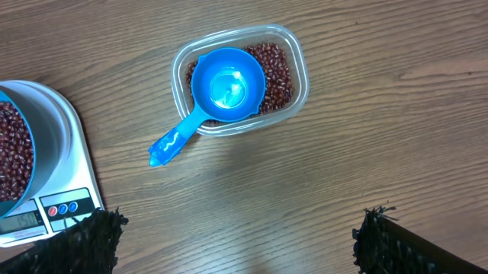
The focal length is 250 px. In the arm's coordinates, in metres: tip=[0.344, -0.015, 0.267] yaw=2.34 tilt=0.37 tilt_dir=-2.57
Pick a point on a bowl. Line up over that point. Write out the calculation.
Bowl: pixel (239, 37)
Going straight down, the gripper lands at: (228, 147)
Error right in the image ≈ 0.013 m
Error up in the image ≈ 0.140 m
Image right, in the arm's axes = (cos(yaw), sin(yaw)) = (cos(2.34), sin(2.34)) = (-0.696, 0.718)
Image up, in the arm's axes = (-sin(yaw), cos(yaw)) = (-0.718, -0.696)
Move = error right × image right + error up × image up = 0.013 × (-0.696, 0.718) + 0.140 × (-0.718, -0.696) = (-0.110, -0.088) m
New position = tip + move = (0.344, -0.015) + (-0.110, -0.088) = (0.234, -0.103) m
Distance to move = √((-0.110)² + (-0.088)²) = 0.141 m
Already lined up (within 0.02 m)? 0.141 ≥ 0.02, so no
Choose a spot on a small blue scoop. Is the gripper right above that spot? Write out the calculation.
Small blue scoop: pixel (227, 79)
Going straight down, the gripper lands at: (228, 147)
Error right in the image ≈ -0.002 m
Error up in the image ≈ 0.093 m
Image right, in the arm's axes = (cos(yaw), sin(yaw)) = (cos(2.34), sin(2.34)) = (-0.696, 0.718)
Image up, in the arm's axes = (-sin(yaw), cos(yaw)) = (-0.718, -0.696)
Move = error right × image right + error up × image up = -0.002 × (-0.696, 0.718) + 0.093 × (-0.718, -0.696) = (-0.065, -0.066) m
New position = tip + move = (0.344, -0.015) + (-0.065, -0.066) = (0.279, -0.081) m
Distance to move = √((-0.065)² + (-0.066)²) = 0.093 m
Lined up (within 0.02 m)? 0.093 ≥ 0.02, so no
